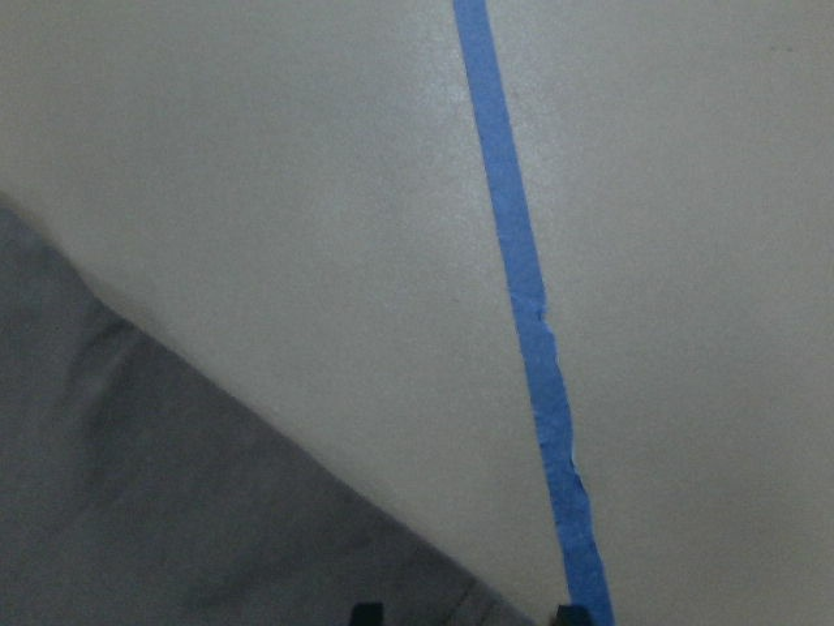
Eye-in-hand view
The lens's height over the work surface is 17.3 centimeters.
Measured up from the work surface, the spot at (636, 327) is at 0.0 centimeters.
